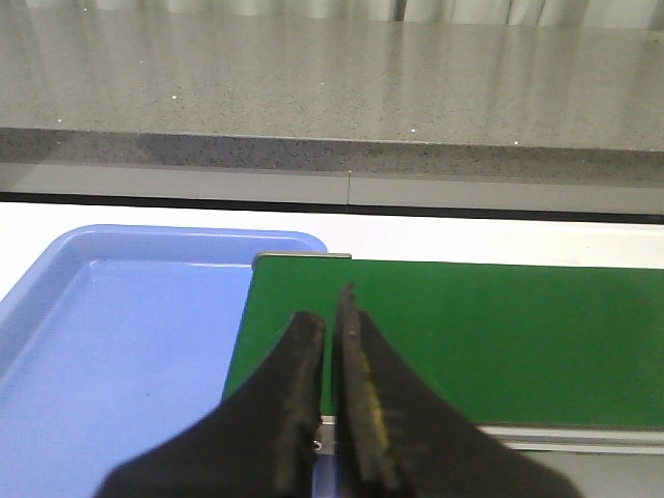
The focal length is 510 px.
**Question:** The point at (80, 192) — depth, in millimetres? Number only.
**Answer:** 617

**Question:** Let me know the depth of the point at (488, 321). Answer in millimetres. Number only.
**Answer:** 360

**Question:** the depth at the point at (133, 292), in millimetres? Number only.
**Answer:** 482

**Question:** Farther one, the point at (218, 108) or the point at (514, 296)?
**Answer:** point at (218, 108)

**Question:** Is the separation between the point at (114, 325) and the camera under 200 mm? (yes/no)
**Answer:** no

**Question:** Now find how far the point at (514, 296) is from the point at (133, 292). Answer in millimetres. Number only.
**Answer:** 339

